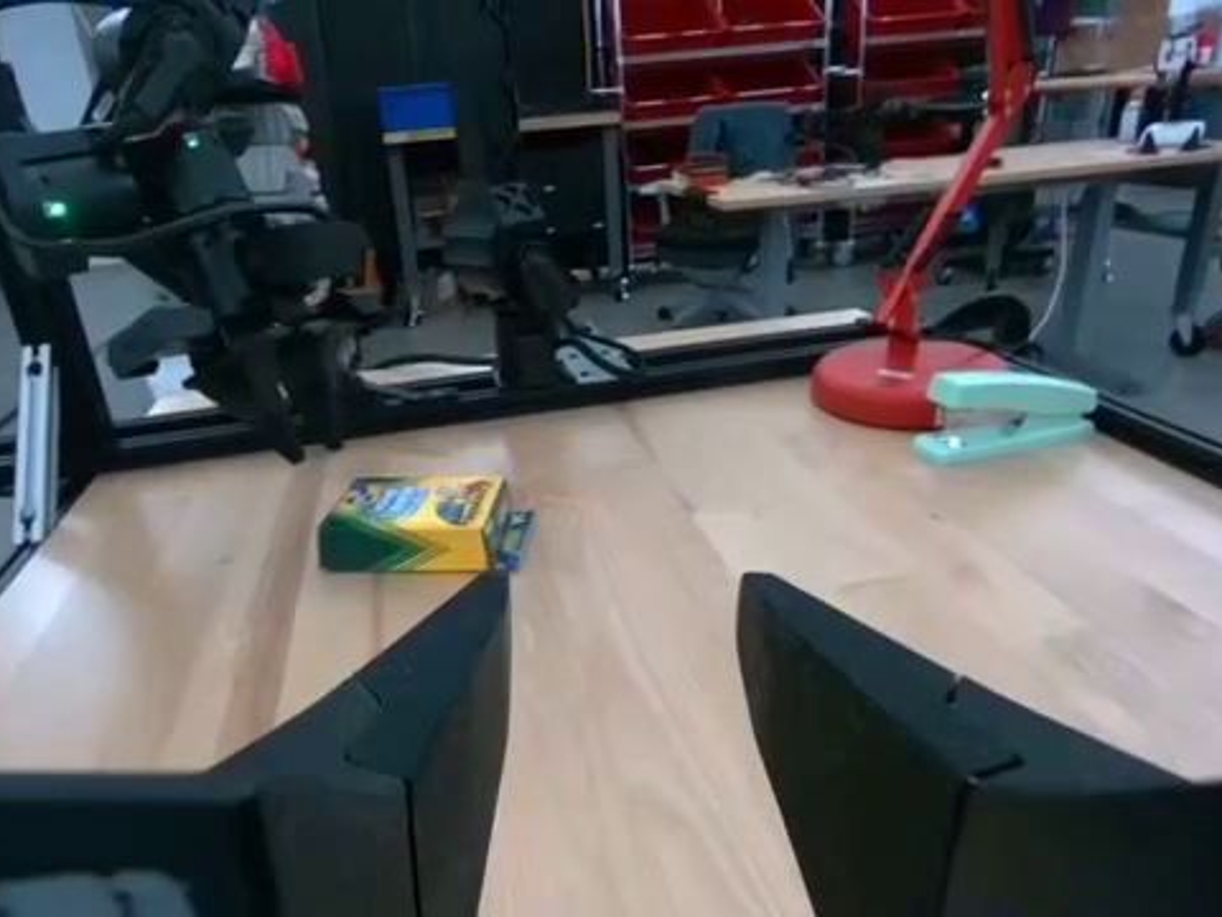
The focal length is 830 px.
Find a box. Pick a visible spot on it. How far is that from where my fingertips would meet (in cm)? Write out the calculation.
Where the fingertips would meet: at (625, 603), depth ≈ 10.9 cm
Box: at (434, 523), depth ≈ 46.1 cm
Forward = object depth - fingertip depth = 46.1 - 10.9 = 35.2 cm
Right of the fingertips ≈ -7.3 cm
Down from the fingertips ≈ 1.5 cm
Straight-line distance = √(forward² + right² + down²) = √(35.2² + (-7.3)² + 1.5²) = 36.0 cm
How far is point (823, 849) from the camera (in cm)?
8.1
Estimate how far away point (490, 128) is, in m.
0.612
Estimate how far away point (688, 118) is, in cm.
405.0
